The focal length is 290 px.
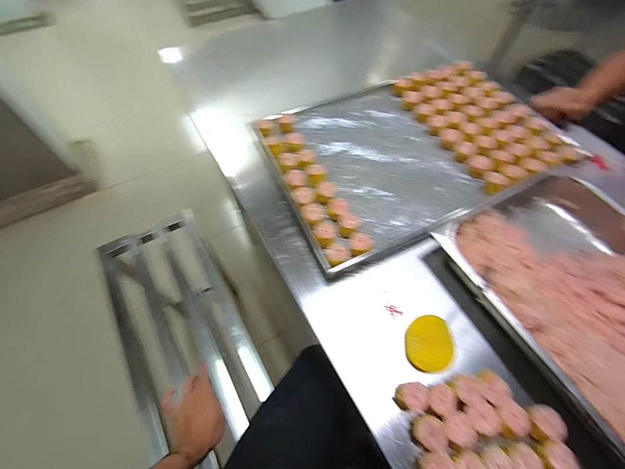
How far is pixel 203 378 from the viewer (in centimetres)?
61.1

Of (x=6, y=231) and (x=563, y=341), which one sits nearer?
(x=563, y=341)

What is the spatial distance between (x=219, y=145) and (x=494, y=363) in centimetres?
220.5

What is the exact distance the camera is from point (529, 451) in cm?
35.6

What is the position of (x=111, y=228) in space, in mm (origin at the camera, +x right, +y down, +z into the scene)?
(-1299, -44, 1916)

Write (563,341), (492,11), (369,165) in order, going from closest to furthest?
1. (563,341)
2. (369,165)
3. (492,11)

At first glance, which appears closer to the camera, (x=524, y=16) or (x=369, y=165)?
(x=369, y=165)

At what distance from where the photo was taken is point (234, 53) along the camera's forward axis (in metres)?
2.088

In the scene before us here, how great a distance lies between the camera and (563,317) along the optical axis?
447 mm

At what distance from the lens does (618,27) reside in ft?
3.968

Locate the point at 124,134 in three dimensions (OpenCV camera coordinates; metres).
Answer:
(-1.250, -0.666, 1.966)

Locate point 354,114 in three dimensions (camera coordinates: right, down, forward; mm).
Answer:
(104, -297, 720)

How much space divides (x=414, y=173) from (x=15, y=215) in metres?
2.143

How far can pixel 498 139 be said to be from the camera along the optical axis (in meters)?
0.649

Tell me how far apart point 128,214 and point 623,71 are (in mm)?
2362

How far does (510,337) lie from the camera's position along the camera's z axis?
43.2 cm

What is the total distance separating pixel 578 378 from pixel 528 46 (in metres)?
1.923

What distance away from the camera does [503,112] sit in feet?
2.188

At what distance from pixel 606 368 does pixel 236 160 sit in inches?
88.31

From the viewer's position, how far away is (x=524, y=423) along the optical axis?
37.2 cm

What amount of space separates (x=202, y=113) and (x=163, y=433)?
2158 millimetres

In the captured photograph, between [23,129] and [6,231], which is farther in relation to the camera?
[6,231]

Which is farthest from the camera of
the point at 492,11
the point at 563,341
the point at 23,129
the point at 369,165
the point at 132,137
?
the point at 132,137
